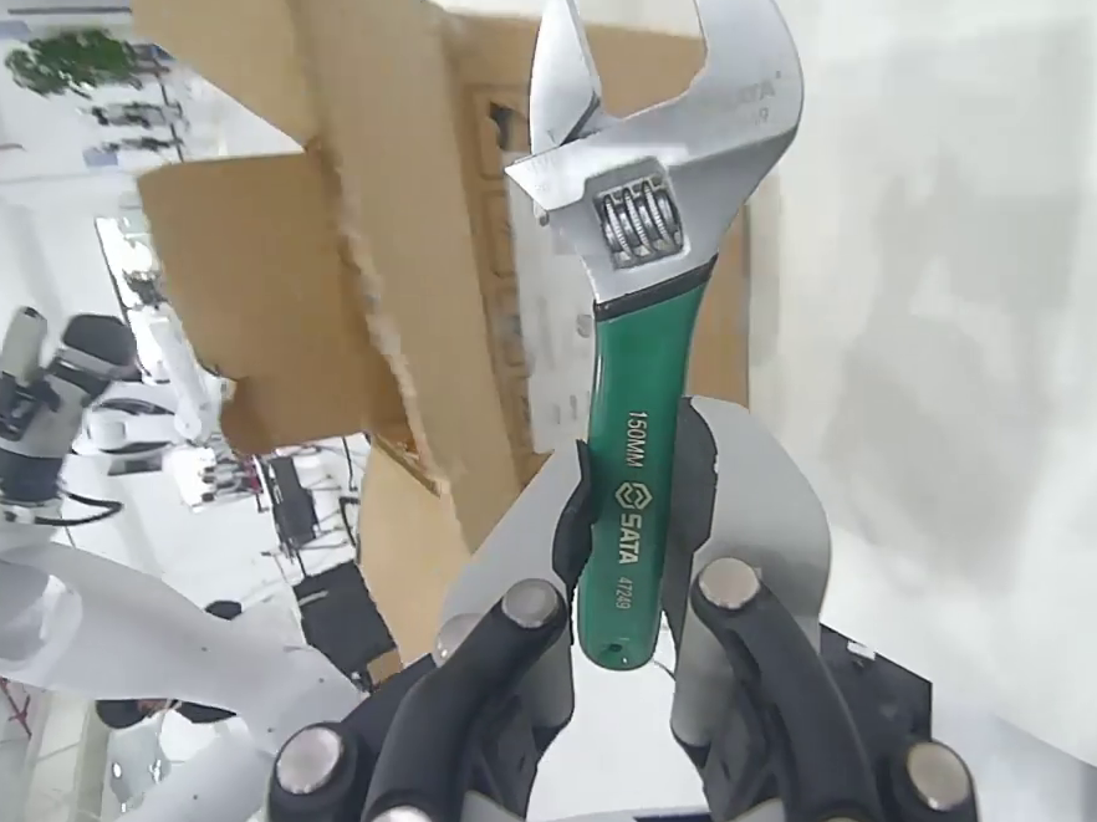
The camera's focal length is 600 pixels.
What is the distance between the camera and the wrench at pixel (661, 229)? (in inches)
4.3
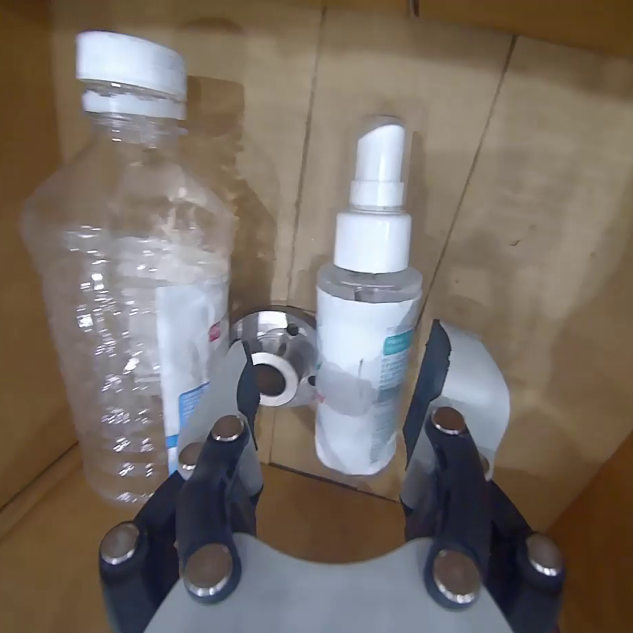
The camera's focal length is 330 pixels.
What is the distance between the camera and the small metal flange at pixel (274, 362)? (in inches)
5.6
